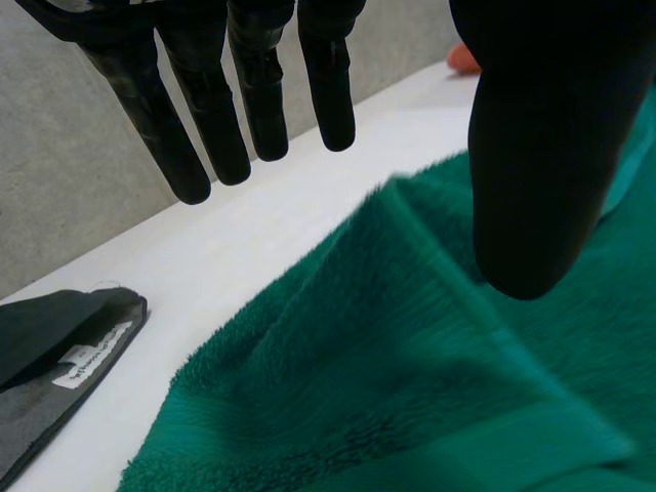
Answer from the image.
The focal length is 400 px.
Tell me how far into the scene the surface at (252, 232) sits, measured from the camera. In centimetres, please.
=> about 39.9 centimetres
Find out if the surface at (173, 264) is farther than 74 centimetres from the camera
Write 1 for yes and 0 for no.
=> 0
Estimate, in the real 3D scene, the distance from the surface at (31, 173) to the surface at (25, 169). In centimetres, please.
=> about 0.8 centimetres
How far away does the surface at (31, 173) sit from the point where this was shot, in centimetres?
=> about 54.2 centimetres
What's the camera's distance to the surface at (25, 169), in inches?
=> about 21.1 inches
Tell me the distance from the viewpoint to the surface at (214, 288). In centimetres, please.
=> about 32.4 centimetres
